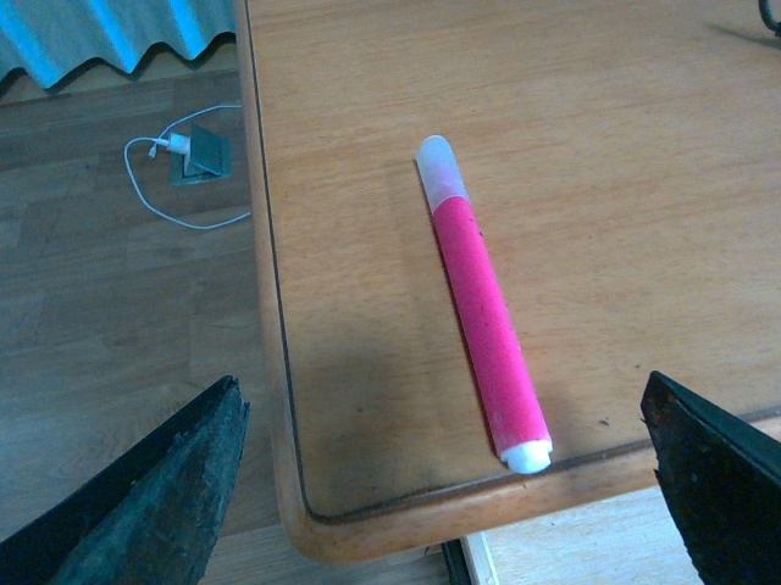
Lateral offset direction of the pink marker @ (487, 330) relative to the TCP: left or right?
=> Right.
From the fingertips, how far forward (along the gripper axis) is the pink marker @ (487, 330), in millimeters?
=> 47 mm.
